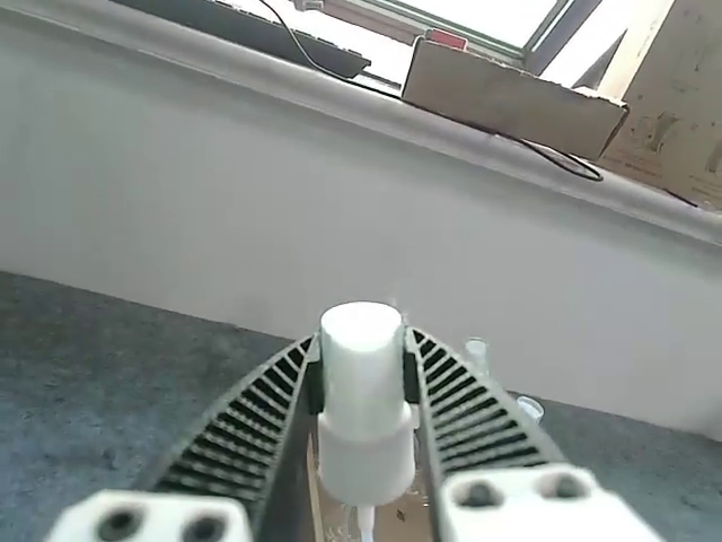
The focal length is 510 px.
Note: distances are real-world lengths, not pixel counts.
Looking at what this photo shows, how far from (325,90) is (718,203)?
1.284 feet

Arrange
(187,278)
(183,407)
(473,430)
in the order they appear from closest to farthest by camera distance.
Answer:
(473,430), (183,407), (187,278)

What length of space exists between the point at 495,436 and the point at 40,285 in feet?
1.699

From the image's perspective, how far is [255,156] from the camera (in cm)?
46.6

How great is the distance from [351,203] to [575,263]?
9.63 inches

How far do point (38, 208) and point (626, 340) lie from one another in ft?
2.045

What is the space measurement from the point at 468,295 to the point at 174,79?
0.349 m

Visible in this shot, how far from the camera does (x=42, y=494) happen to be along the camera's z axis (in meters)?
0.309

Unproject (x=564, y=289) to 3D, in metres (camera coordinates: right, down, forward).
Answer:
(0.218, 0.019, 0.548)

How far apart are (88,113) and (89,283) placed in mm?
166

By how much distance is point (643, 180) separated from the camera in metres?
0.482

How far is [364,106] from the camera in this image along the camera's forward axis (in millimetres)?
404

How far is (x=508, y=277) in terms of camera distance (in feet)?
1.763

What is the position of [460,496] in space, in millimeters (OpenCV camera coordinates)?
(15, 34, 77)

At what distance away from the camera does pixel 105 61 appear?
42.2 cm

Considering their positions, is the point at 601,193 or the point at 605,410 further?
the point at 605,410

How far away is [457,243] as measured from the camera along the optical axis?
0.517 metres

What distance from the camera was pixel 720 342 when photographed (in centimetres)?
58.8

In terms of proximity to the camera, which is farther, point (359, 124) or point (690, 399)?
point (690, 399)

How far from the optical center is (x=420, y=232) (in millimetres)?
509

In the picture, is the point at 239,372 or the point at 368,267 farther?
the point at 368,267

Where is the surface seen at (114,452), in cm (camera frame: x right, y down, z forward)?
(-17.0, 12.4, 35.2)

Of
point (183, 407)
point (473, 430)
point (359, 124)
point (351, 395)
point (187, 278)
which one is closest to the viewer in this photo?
point (473, 430)
